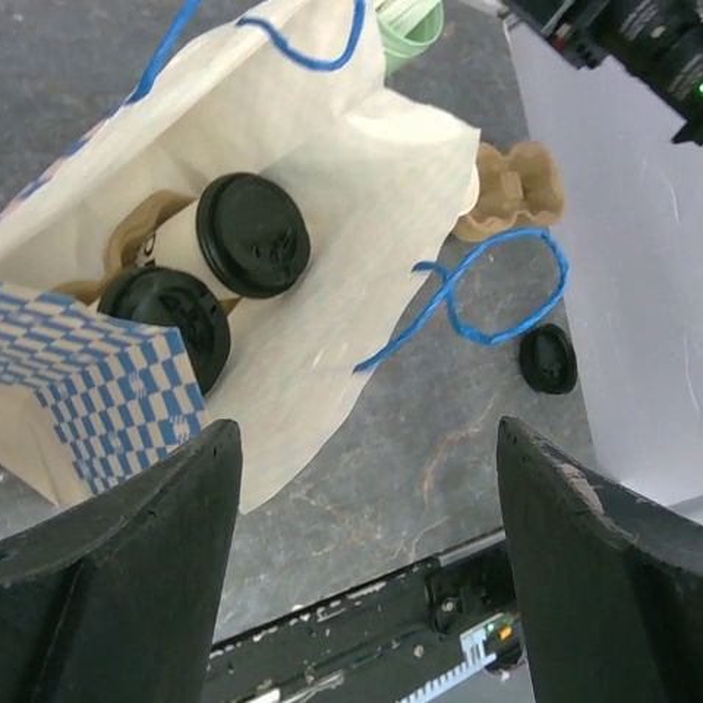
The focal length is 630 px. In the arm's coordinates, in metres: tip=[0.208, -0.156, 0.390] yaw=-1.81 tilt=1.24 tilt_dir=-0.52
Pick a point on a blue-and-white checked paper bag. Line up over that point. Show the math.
Blue-and-white checked paper bag: pixel (60, 384)
Spot straight below the gripper: (24, 492)
Gap right in the picture ≈ -0.017 m (measured in the arm's xy plane; from this camera angle, the point appears right of the landing spot)
Gap up in the picture ≈ 0.048 m
Picture right, in the arm's axes = (cos(yaw), sin(yaw)) = (cos(-1.81), sin(-1.81)) = (-0.237, -0.972)
Picture up, in the arm's axes = (-sin(yaw), cos(yaw)) = (0.972, -0.237)
Move = gap right * picture right + gap up * picture up = -0.017 * (-0.237, -0.972) + 0.048 * (0.972, -0.237) = (0.051, 0.005) m
Goal = tip + move = (0.208, -0.156) + (0.051, 0.005) = (0.259, -0.151) m
Length of the move = sqrt(0.051^2 + 0.005^2) = 0.051 m
Lined up already (within 0.02 m)? 0.051 >= 0.02, so no
